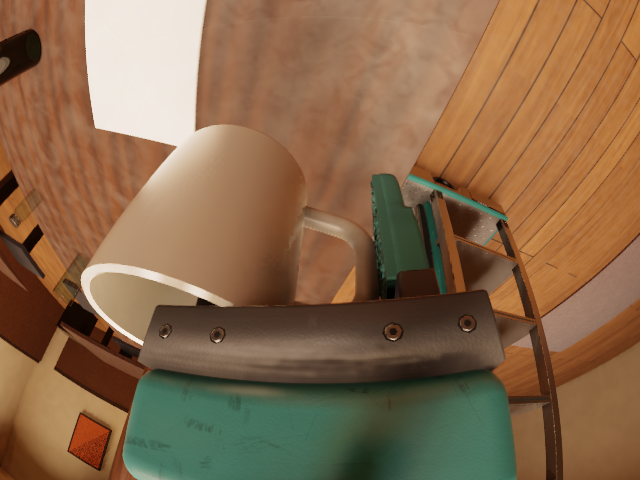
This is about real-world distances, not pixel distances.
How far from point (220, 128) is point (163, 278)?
0.09m

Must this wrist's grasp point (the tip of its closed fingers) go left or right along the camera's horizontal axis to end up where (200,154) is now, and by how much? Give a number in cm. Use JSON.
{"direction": "left", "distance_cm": 5.1}

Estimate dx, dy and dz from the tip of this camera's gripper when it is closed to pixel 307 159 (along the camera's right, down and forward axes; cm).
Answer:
(-1.7, -7.9, 18.4)

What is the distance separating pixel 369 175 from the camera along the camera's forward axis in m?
0.32

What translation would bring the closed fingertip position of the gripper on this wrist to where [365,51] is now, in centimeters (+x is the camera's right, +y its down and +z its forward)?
(3.9, -15.9, 8.7)

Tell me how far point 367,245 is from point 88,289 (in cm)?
12.1

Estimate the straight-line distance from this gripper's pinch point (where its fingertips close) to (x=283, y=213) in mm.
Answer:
25

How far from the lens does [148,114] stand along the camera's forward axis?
283mm

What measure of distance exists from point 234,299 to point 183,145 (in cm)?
8.5

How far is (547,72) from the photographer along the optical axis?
0.69 metres

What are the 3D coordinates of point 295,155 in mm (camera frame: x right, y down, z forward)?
(-28, -96, 313)

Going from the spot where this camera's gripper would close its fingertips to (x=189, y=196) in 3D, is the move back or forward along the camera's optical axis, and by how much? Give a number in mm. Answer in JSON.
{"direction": "back", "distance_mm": 43}

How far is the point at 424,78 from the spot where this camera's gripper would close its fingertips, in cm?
19.4

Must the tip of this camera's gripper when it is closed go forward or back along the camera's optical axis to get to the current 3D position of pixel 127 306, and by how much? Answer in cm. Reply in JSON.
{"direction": "back", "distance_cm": 1.7}

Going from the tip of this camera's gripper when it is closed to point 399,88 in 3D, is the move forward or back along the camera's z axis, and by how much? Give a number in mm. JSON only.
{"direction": "forward", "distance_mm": 108}

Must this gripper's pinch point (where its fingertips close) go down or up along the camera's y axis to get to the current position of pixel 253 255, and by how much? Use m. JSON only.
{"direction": "down", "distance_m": 0.018}

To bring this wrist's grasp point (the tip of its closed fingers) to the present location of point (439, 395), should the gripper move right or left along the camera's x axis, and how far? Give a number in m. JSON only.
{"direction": "right", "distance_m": 0.022}

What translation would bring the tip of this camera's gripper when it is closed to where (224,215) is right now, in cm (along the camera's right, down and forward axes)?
(-3.3, 0.5, -4.2)

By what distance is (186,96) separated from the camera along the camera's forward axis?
264 millimetres

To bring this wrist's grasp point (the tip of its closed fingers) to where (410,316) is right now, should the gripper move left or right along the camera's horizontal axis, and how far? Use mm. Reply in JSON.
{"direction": "right", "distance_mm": 18}
